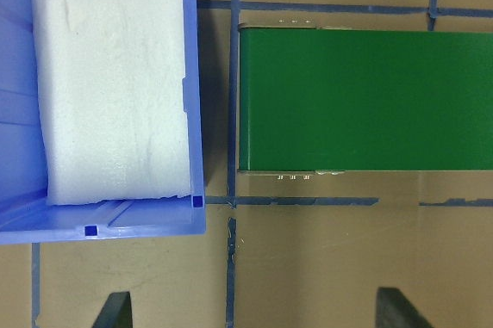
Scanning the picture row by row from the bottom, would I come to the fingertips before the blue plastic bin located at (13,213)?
yes
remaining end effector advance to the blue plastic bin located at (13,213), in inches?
9
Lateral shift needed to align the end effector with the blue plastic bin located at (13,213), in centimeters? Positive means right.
-22
